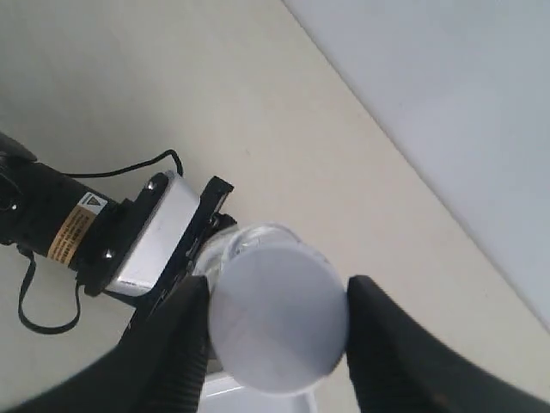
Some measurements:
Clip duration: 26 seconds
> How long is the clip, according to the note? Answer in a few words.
26 seconds
> Tell me the distance between the camera and point [442, 372]. Report lengths in cm.
7.1 cm
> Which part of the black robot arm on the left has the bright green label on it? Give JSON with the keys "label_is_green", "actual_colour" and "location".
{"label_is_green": false, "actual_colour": "orange-brown, with a white section showing a warning triangle", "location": "on the black cylindrical section"}
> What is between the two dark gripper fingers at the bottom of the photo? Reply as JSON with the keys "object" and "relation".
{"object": "round, pale whitish thing that looks like a capped bottle seen from above", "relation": "between the two gripper fingers"}
> i need the depth for the white bottle cap @ [277, 317]
Report lengths in cm.
9.8 cm
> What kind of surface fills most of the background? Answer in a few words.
A plain, pale beige surface
